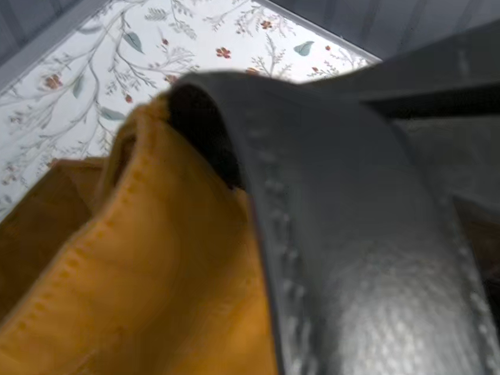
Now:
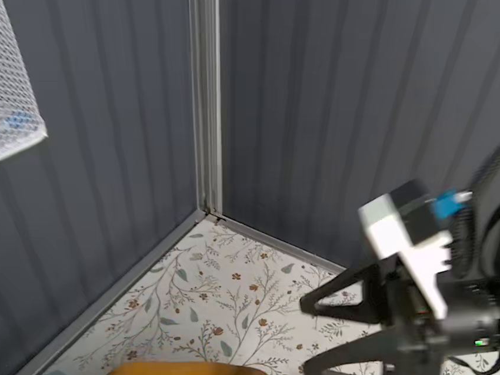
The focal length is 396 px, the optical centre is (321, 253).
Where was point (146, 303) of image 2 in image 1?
[75, 82]
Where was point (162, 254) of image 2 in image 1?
[98, 5]
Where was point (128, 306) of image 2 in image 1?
[44, 85]
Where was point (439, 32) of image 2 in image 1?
out of view
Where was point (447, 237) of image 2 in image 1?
moved
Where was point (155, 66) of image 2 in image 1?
out of view
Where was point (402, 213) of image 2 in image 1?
moved
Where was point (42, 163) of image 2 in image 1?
out of view
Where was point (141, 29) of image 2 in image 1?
out of view
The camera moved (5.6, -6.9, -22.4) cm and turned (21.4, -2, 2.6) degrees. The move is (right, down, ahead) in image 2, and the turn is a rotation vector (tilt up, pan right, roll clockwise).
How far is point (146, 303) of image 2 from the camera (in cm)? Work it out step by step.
Match in image 1: (75, 82)
Lens distortion: small, but non-square pixels can throw off triangulation
Depth ≈ 65.9 cm
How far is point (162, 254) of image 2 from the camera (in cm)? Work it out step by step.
Match in image 1: (98, 5)
Lens distortion: small, but non-square pixels can throw off triangulation
Depth ≈ 73.8 cm
